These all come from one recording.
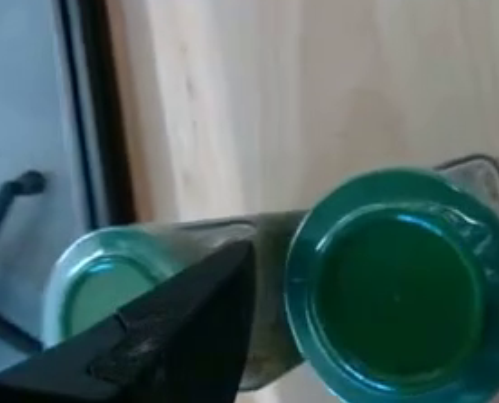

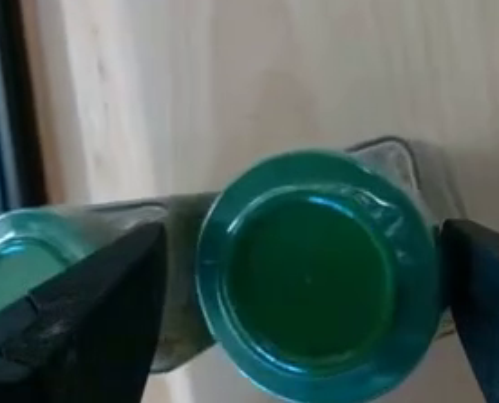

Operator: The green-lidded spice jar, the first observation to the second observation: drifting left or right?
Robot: left
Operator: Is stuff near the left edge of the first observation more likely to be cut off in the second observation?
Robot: yes
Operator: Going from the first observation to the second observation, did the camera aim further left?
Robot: no
